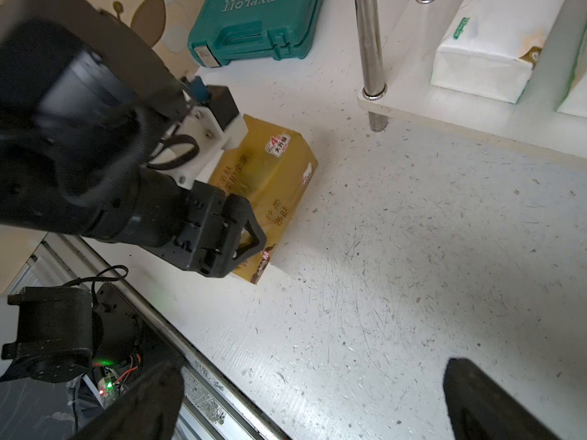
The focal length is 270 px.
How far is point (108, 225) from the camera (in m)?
0.18
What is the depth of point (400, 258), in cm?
33.8
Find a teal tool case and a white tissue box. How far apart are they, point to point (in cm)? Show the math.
Teal tool case: at (253, 21), depth: about 48.6 cm
White tissue box: at (493, 42), depth: about 26.2 cm
Difference in the image plane: about 32.2 cm
Depth difference = 48.6 - 26.2 = 22.4 cm
Straight-line distance = sqrt(difference in the image plane^2 + depth difference^2) = sqrt(32.2^2 + 22.4^2) = 39.2 cm
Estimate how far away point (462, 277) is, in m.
0.31
